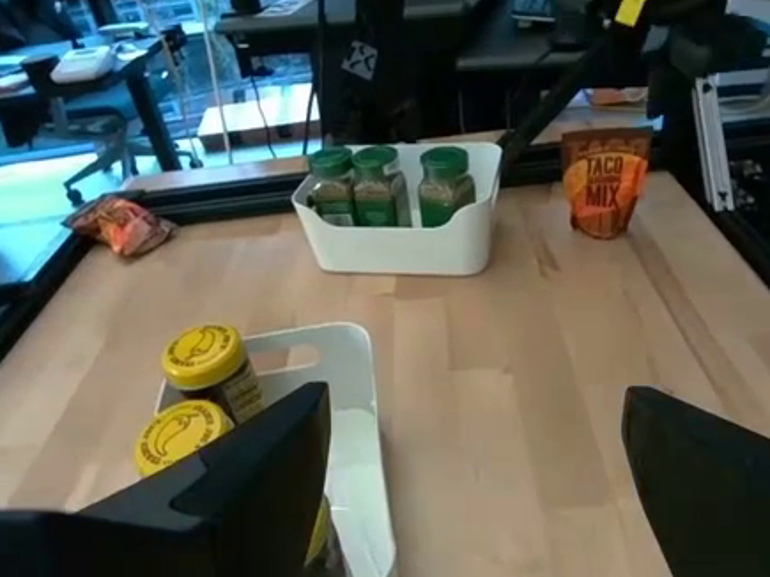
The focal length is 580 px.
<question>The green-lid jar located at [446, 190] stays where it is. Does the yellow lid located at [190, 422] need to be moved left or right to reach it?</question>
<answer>right</answer>
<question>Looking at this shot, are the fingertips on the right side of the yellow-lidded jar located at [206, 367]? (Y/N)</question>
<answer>Y</answer>
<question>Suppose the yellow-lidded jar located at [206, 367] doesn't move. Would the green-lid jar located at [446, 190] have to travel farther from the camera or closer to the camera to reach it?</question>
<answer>closer</answer>
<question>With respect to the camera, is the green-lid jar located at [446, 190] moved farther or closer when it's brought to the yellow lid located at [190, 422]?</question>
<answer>closer</answer>
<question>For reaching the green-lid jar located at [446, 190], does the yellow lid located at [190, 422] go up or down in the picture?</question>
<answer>up</answer>
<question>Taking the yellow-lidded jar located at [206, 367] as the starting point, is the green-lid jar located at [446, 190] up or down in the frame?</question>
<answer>up</answer>
